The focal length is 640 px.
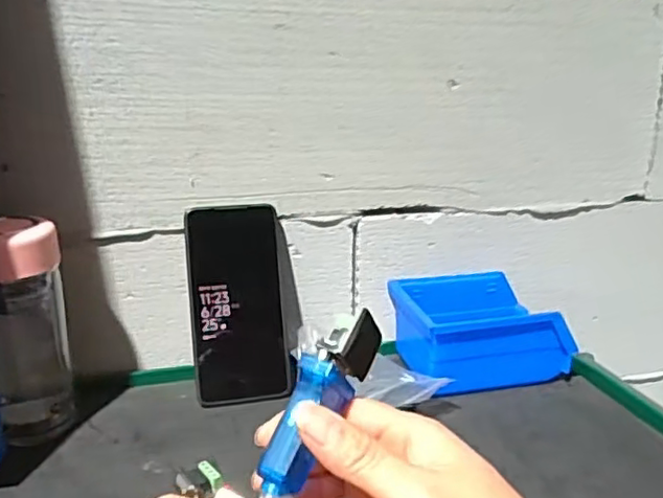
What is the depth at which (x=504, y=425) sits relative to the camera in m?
0.506

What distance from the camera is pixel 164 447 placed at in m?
0.471

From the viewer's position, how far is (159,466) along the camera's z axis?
0.449 m

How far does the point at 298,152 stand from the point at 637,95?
0.339m

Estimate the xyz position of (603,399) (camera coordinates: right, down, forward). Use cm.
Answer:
(22.6, 12.5, 53.2)

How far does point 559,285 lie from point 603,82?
0.457 m

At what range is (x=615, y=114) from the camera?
0.623 m

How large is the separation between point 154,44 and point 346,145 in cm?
17.6

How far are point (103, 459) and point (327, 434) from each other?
0.266m

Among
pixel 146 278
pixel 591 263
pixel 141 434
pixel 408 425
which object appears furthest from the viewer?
pixel 591 263

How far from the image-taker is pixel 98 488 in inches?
16.75

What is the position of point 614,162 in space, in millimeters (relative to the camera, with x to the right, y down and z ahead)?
(280, -85, 635)

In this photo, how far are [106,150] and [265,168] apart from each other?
12.7 cm

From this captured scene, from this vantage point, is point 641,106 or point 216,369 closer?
point 216,369

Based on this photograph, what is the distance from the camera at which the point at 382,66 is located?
542 millimetres

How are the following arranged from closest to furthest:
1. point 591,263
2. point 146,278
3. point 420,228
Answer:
point 146,278
point 420,228
point 591,263

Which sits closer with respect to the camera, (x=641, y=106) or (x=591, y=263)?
(x=641, y=106)

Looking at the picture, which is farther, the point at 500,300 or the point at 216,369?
the point at 500,300

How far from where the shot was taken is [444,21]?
0.546 m

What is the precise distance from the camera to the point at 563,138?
2.024ft

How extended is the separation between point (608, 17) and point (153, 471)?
0.544 meters

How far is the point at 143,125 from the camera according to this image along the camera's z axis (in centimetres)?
50.2

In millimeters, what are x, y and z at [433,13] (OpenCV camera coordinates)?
(86, -199, 541)
